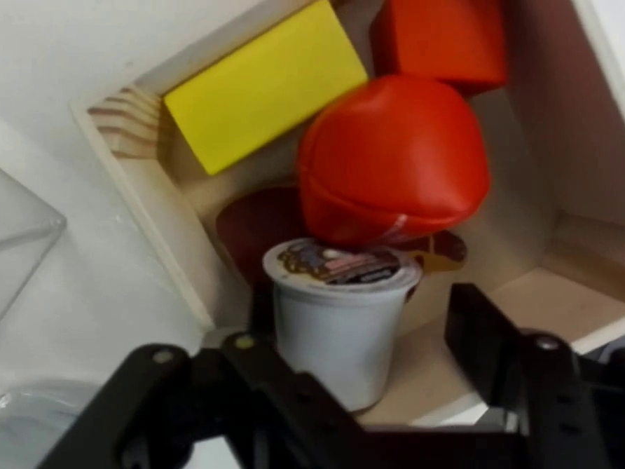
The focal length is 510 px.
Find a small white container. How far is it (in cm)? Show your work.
Pixel: (342, 289)
Opposite edges: (275, 298), (394, 337)
Apparent size = √((394 − 275)² + (337 − 298)²) = 125 px
Actual size ≈ 3.7 cm
Depth = focal length × actual size ÷ apparent size = 510 × 3.7 ÷ 125 = 15.1 cm
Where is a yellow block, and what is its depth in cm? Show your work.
Pixel: (261, 92)
Opposite edges: (185, 137), (347, 37)
Apparent size = √((347 − 185)² + (137 − 37)²) = 190 px
Actual size ≈ 5.9 cm
Depth = focal length × actual size ÷ apparent size = 510 × 5.9 ÷ 190 = 15.8 cm
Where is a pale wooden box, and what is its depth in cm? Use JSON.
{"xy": [581, 263], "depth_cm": 17.3}
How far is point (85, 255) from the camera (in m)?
0.207
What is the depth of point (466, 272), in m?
0.200
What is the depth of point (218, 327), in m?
0.151
